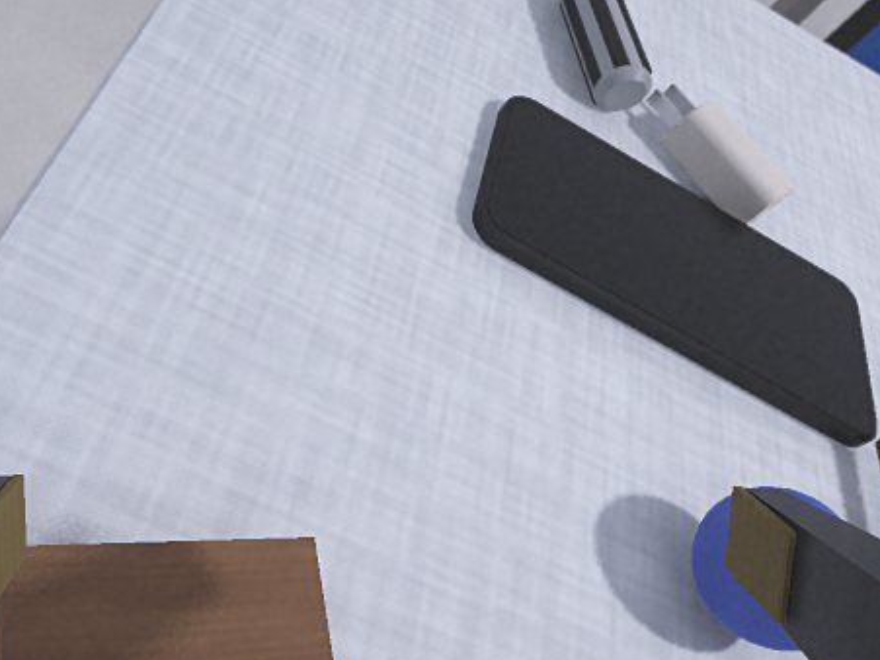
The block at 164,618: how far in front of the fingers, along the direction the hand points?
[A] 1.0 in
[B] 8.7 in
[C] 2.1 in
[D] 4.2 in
[A] 1.0 in
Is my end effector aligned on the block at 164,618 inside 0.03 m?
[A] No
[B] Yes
[A] No
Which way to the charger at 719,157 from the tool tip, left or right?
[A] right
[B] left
[A] right
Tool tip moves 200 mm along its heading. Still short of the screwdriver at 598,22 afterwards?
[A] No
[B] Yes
[B] Yes
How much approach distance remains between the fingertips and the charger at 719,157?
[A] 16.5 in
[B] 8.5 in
[B] 8.5 in
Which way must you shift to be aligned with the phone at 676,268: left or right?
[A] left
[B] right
[B] right
